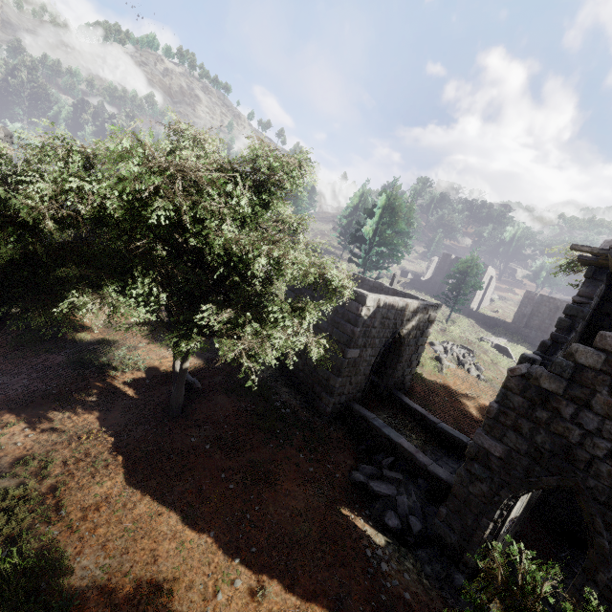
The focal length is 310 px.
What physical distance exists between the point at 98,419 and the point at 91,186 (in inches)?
270

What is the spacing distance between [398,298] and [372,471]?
637cm

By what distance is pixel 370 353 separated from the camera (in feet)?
40.5

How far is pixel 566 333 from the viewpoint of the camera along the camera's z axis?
9.34 m

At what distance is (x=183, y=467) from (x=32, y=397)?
18.6 feet

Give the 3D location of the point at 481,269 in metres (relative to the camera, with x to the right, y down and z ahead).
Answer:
(17.24, -3.62, 30.06)

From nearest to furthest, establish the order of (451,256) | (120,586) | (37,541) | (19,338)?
(120,586) < (37,541) < (19,338) < (451,256)

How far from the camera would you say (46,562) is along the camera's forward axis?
18.0 feet

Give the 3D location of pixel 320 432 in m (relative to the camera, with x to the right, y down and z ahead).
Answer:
(0.53, 4.52, 10.92)

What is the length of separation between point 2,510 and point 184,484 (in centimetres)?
352

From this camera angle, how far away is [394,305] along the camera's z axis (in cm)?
1219

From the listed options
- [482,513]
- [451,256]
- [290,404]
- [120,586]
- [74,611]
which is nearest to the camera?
[74,611]

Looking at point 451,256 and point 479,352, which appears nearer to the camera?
point 479,352

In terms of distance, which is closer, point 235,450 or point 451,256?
point 235,450

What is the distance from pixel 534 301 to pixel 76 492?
43.1 metres

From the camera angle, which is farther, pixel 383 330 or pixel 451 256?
pixel 451 256

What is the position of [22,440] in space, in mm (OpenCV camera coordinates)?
(-7550, 3578, 8148)

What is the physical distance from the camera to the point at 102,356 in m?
12.6

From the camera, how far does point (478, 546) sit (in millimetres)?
7770

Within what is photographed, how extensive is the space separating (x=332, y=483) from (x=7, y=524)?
747cm

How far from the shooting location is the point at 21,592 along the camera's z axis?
5.10 meters

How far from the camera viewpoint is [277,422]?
1081cm

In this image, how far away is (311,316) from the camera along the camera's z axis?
23.4ft
